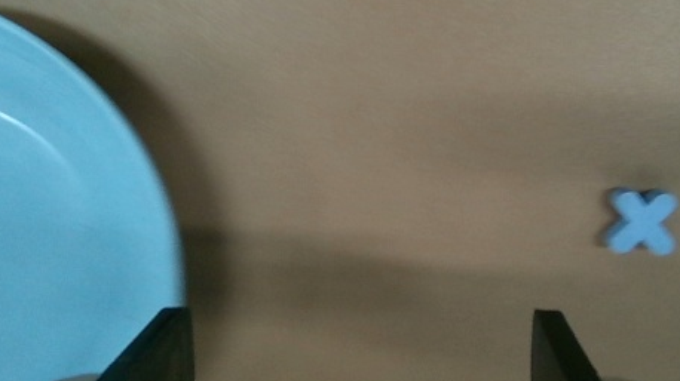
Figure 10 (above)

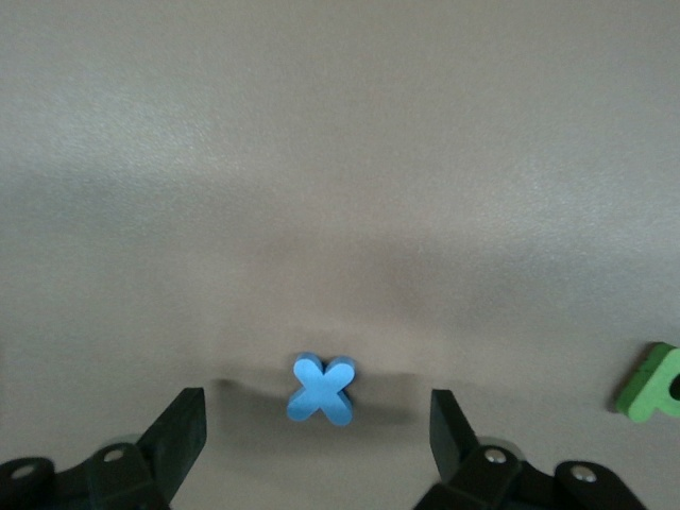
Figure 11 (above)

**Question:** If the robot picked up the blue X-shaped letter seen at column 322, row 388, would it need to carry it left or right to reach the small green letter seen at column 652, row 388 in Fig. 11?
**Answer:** Right

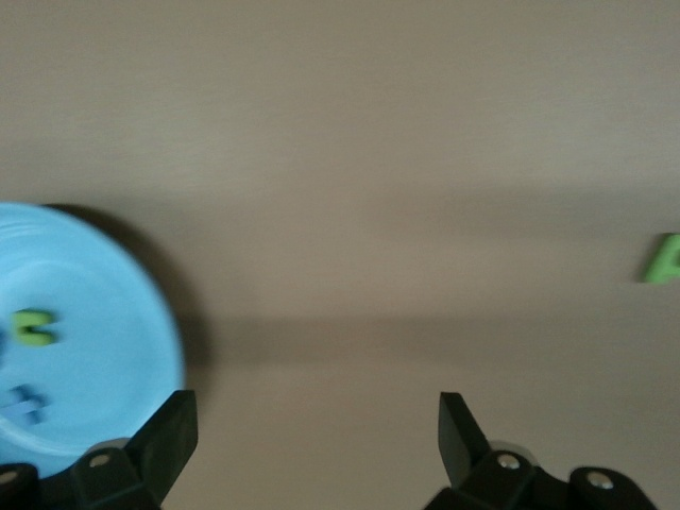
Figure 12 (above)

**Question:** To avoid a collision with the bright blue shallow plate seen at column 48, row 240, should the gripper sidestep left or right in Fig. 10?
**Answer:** Right

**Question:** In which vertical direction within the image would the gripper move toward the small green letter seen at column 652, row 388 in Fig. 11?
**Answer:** Up

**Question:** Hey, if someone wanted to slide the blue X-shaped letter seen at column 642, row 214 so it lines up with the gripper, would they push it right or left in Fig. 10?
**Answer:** Left

